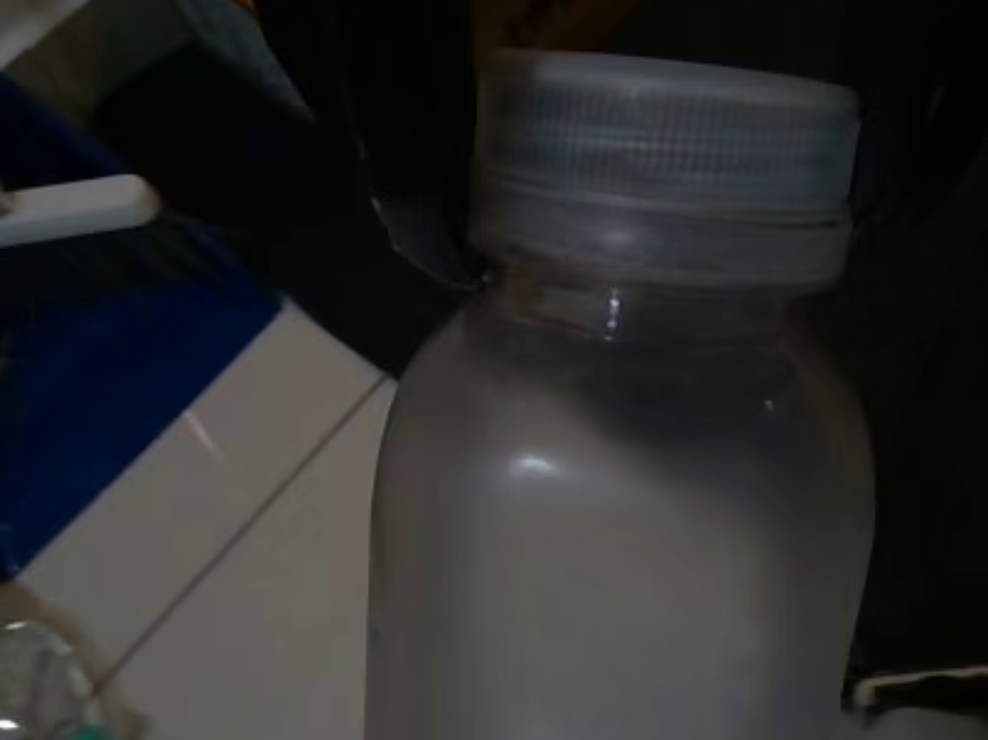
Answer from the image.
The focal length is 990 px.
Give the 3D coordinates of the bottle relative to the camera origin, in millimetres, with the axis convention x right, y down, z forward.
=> (5, 10, 94)
